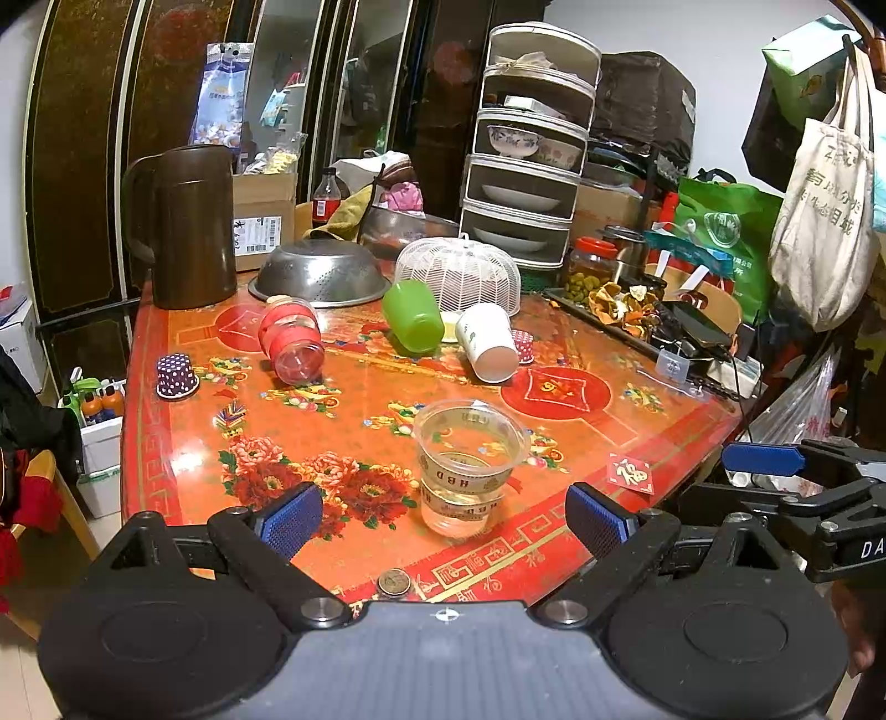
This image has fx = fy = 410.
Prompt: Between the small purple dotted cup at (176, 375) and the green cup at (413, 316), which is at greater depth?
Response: green cup

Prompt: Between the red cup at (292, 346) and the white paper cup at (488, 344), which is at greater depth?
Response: white paper cup

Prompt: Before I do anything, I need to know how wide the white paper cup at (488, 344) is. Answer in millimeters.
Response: 59

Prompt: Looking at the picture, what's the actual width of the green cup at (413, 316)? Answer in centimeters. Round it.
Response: 7

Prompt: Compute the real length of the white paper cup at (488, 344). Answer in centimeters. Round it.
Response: 10

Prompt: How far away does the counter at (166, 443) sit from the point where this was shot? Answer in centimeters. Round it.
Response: 31

